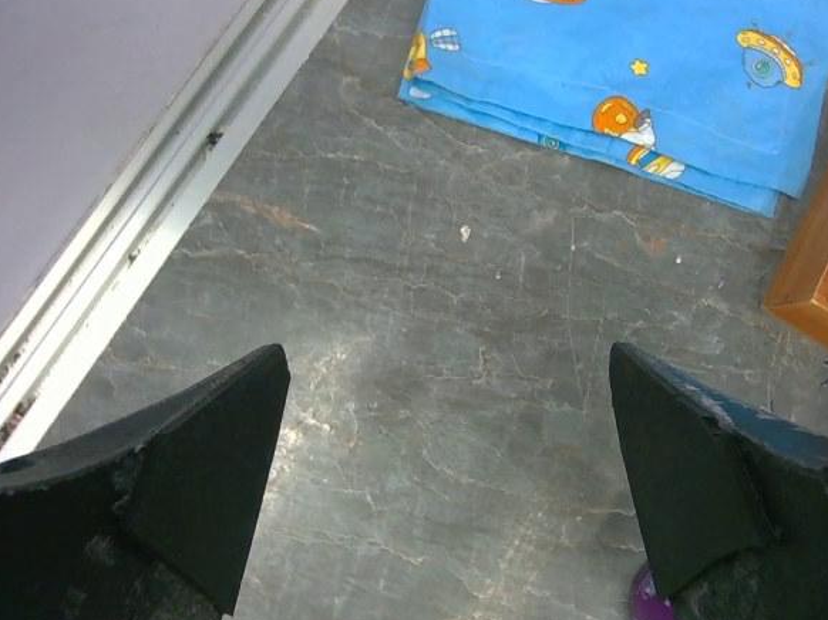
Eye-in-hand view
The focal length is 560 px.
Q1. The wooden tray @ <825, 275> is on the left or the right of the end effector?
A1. It's right for the wooden tray @ <825, 275>.

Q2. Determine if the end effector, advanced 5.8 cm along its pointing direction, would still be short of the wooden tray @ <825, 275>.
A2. yes

